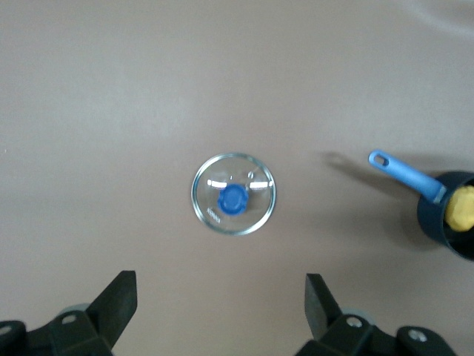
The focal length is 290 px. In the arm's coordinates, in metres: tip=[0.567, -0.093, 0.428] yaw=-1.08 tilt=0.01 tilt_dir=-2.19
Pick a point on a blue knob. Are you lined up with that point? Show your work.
Blue knob: at (232, 199)
Spot straight below the gripper: (232, 194)
Error right in the image ≈ 0.000 m
Error up in the image ≈ -0.011 m
Image right, in the arm's axes = (cos(yaw), sin(yaw)) = (cos(-1.08), sin(-1.08)) = (0.471, -0.882)
Image up, in the arm's axes = (-sin(yaw), cos(yaw)) = (0.882, 0.471)
Move = error right · image right + error up · image up = 0.000 · (0.471, -0.882) + (-0.011) · (0.882, 0.471) = (-0.010, -0.005) m
Target = tip + move = (0.567, -0.093) + (-0.010, -0.005) = (0.557, -0.098) m
Distance to move = √((-0.010)² + (-0.005)²) = 0.011 m
Lined up (within 0.02 m)? 0.011 < 0.02, so yes
